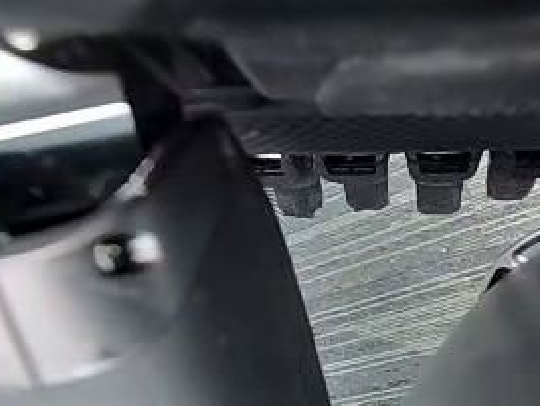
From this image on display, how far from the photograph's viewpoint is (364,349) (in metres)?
0.695

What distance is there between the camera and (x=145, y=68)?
6.1 centimetres

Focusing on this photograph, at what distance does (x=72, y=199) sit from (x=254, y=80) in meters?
0.020

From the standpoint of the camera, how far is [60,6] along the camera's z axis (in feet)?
0.179

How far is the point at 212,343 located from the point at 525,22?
3.8cm

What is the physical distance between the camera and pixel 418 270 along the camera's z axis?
64.4 cm

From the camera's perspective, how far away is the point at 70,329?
0.162 feet

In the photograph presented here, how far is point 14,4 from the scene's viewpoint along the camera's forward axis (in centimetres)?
5.5

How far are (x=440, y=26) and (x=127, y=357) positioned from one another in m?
0.037

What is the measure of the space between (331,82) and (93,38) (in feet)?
0.066

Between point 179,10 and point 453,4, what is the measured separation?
21 millimetres

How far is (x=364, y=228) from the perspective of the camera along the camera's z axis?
0.681 m

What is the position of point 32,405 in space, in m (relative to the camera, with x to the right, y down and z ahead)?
(-0.019, 0.016, 0.050)

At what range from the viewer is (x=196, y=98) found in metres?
0.069

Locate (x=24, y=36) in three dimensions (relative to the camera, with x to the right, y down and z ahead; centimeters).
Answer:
(-1.9, -1.3, 5.8)

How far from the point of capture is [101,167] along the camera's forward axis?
0.196ft

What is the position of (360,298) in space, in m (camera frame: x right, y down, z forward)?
(0.103, 0.111, 0.693)
